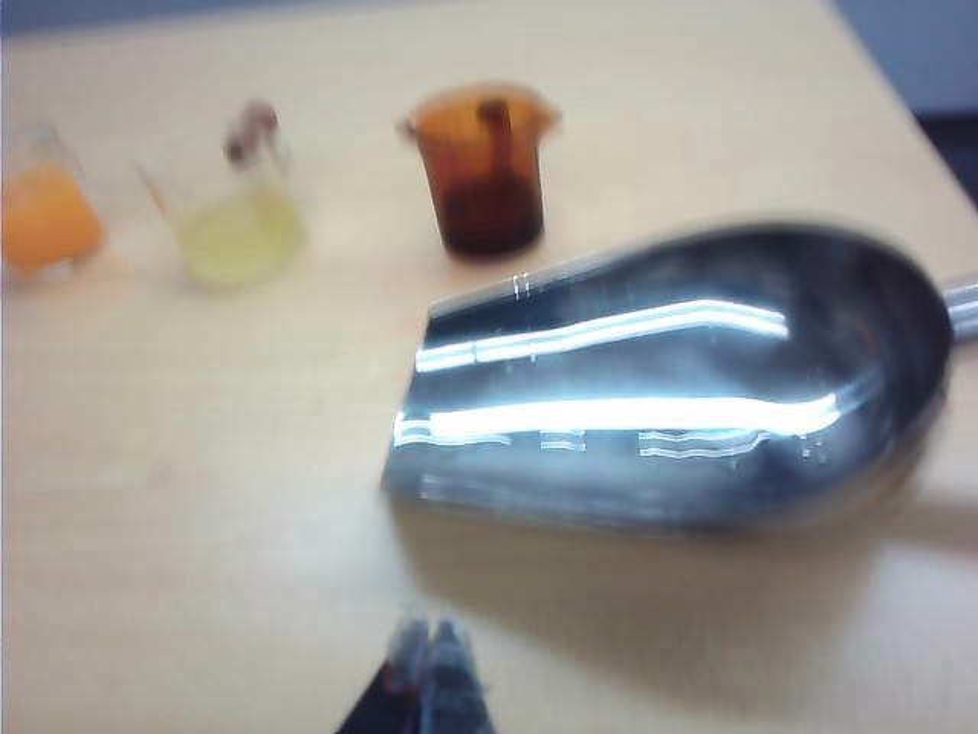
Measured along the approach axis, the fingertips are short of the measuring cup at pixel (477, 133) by 260 mm.
